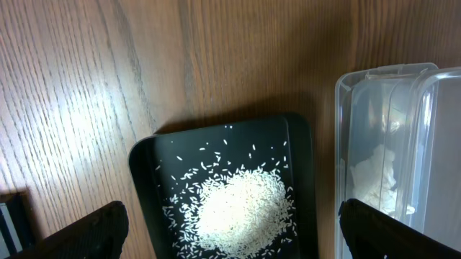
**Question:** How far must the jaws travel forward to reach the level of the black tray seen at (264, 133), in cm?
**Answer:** 17.9

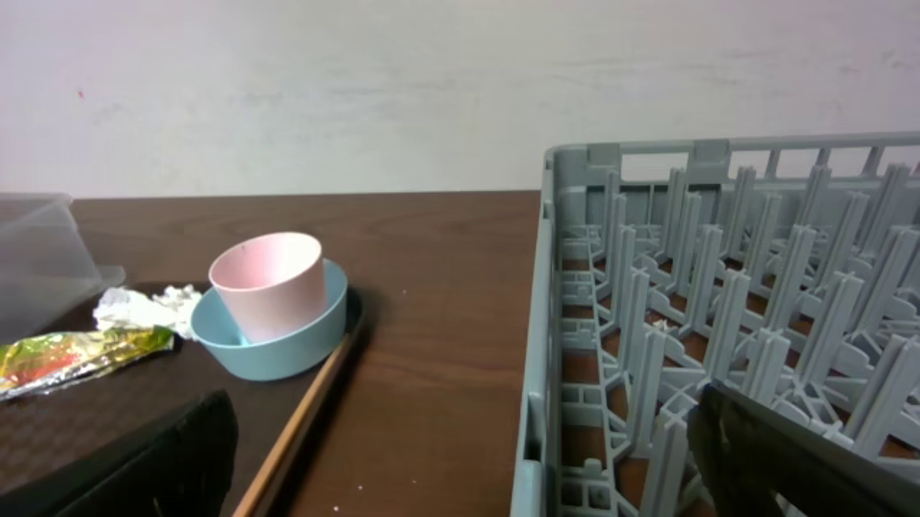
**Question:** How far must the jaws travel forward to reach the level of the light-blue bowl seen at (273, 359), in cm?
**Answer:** 19.0

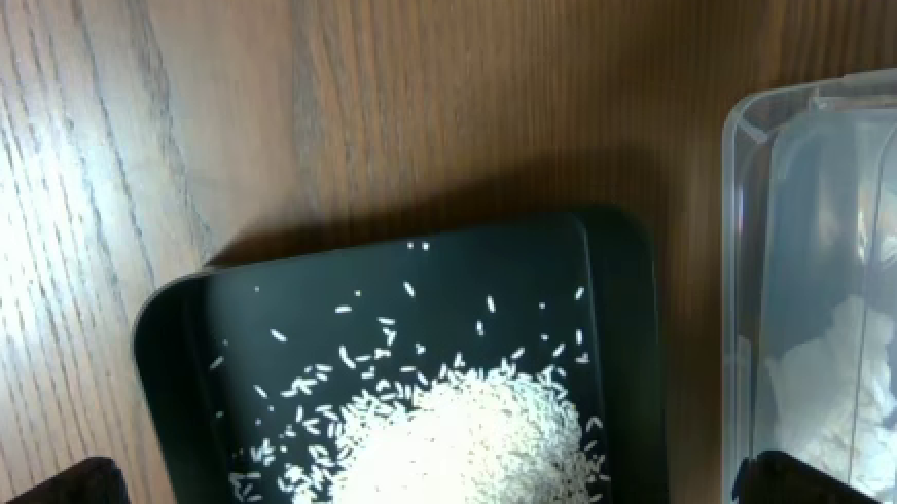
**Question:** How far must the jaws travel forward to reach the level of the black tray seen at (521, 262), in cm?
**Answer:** 17.9

